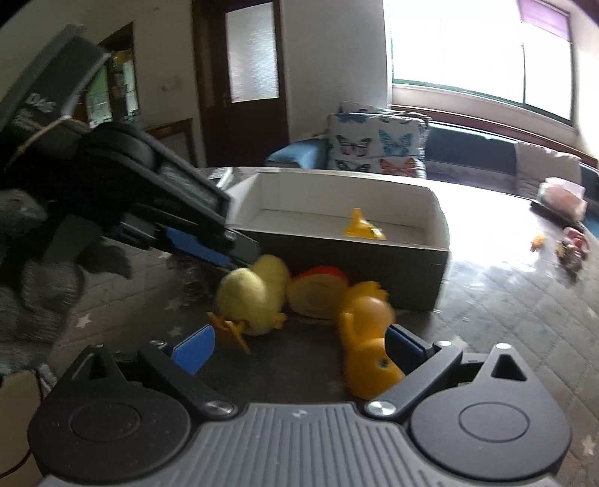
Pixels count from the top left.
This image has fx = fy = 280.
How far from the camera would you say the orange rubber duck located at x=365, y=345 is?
I'd estimate 17.8 cm.
